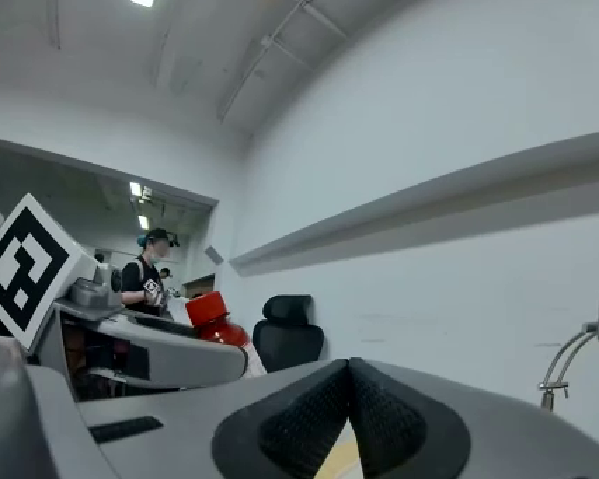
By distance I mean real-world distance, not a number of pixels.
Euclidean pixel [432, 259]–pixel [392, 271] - 7 inches.
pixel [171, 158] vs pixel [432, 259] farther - Pixel [171, 158].
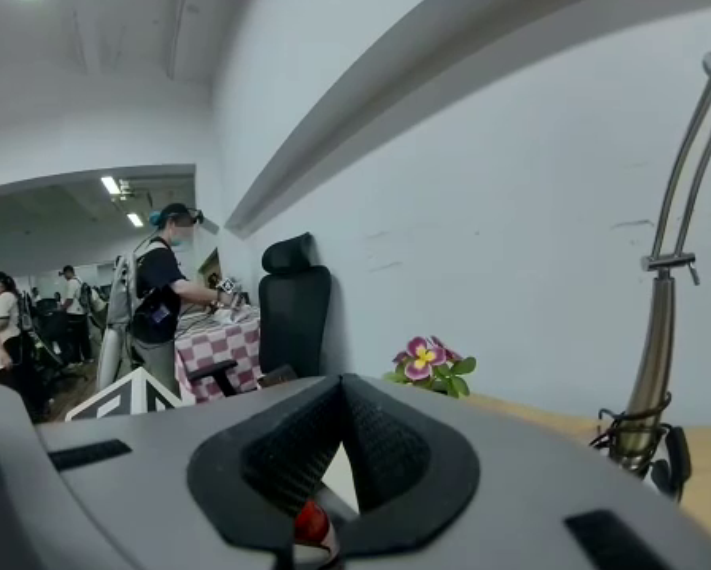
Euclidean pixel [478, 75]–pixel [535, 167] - 10 inches.
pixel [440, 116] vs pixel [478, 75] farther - Pixel [440, 116].
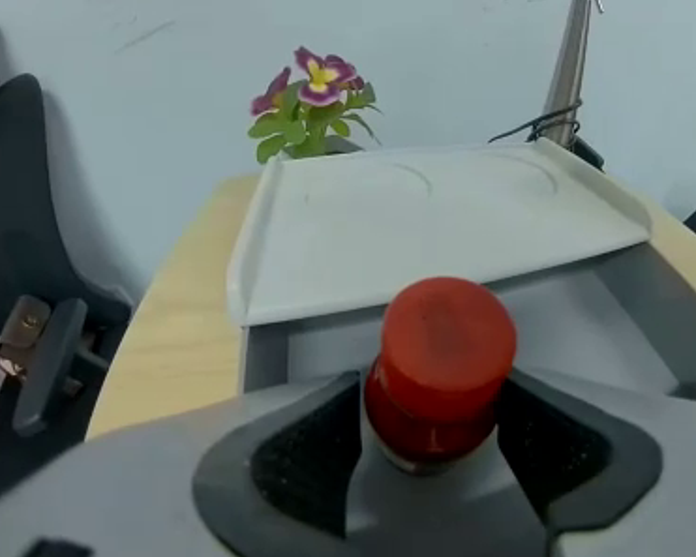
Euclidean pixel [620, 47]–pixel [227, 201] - 34 inches.
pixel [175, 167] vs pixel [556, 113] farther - Pixel [175, 167].
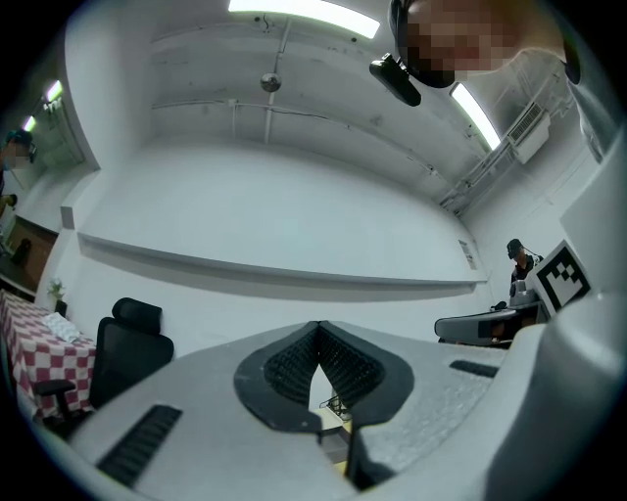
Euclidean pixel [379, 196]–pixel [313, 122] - 48 inches.
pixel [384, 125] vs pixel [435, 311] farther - Pixel [384, 125].
